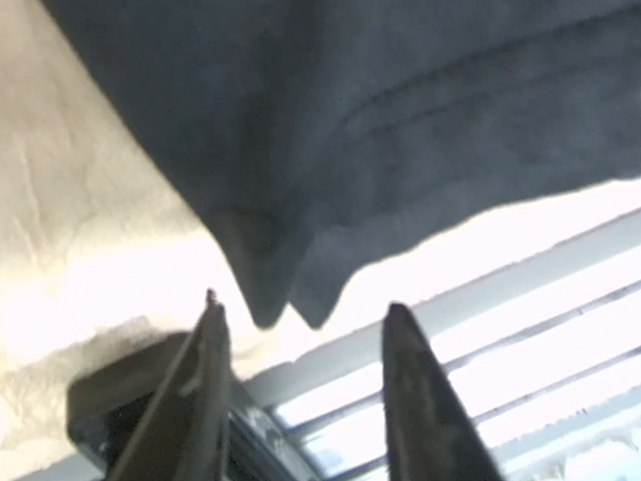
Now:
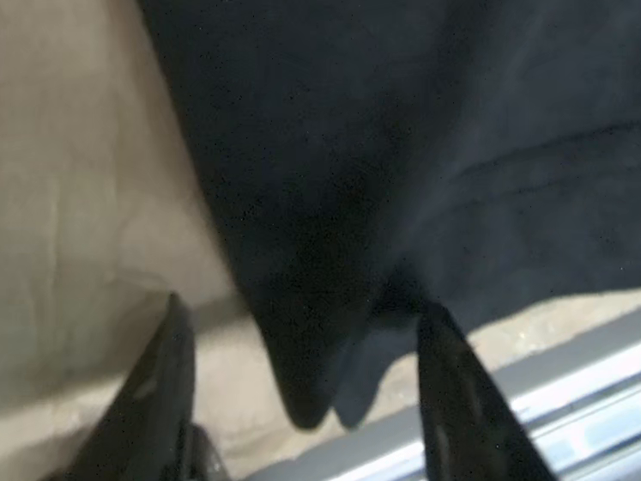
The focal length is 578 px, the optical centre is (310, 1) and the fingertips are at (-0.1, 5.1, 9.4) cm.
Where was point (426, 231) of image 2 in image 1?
[347, 155]
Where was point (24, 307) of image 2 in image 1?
[21, 239]
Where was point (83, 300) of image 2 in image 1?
[68, 231]
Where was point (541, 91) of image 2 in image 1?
[429, 19]
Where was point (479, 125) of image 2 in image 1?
[354, 57]
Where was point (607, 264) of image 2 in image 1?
[531, 171]
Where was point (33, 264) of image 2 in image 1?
[18, 204]
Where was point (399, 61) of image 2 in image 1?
[263, 8]
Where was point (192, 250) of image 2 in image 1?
[150, 185]
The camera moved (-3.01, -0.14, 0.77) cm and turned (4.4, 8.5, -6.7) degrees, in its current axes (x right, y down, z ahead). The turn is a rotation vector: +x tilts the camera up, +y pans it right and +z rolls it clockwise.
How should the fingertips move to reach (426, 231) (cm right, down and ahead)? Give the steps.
Same point in image 1: (347, 155)
Lens distortion: small
Corrected for the turn = (347, 155) rotated by (-4.4, -8.5, 6.7) degrees = (240, 203)
Parallax in x = 240 - 426 = -186 px
Pixels from centre = 240 - 310 = -70 px
Depth = (focal length · move right - pixels from centre · move ahead) / parallax = (578 · (-3.01) - (-70) · 0.77) / (-186) = (-1739.78 - (-53.9)) / (-186) = -1685.88 / (-186) = 9.1 cm
Right of the camera ≈ 1.8 cm
Down from the camera ≈ 3.4 cm
From the fingertips = (right, down, depth) - fingertips = (1.8, 3.4, 9.1) - (-0.1, 5.1, 9.4) = (1.9, -1.7, -0.3) cm
Would the fingertips close on that exact spot? maybe
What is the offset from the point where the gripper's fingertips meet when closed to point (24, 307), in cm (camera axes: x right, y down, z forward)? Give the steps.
Same point in image 1: (21, 239)
Lens distortion: small
Corrected for the turn = (21, 239) rotated by (-4.4, -8.5, 6.7) degrees = (-142, 273)
Parallax in x = -142 - 24 = -166 px
Pixels from centre = -142 - 310 = -452 px
Depth = (focal length · move right - pixels from centre · move ahead) / parallax = (578 · (-3.01) - (-452) · 0.77) / (-166) = (-1739.78 - (-348.04)) / (-166) = -1391.74 / (-166) = 8.4 cm
Right of the camera ≈ -4.1 cm
Down from the camera ≈ 4.2 cm
From the fingertips = (right, down, depth) - fingertips = (-4.1, 4.2, 8.4) - (-0.1, 5.1, 9.4) = (-4.0, -0.9, -1.0) cm
Would the fingertips close on that exact spot? maybe
